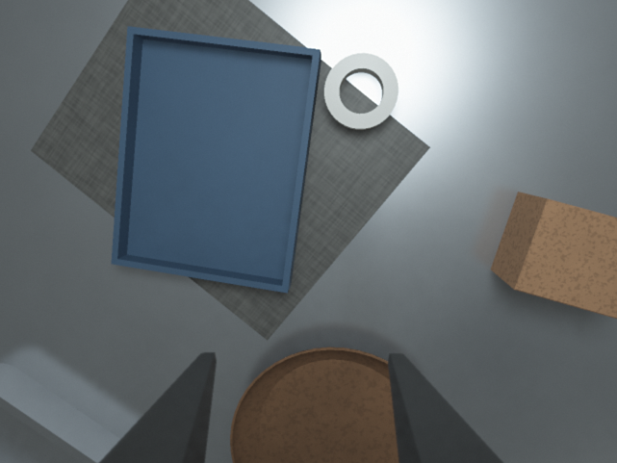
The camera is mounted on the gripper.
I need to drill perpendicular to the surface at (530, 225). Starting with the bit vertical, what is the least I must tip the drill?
90 degrees
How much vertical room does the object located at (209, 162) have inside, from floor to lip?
1.6 cm
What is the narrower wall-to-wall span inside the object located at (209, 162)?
13.4 cm
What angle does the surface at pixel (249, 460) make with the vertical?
44 degrees
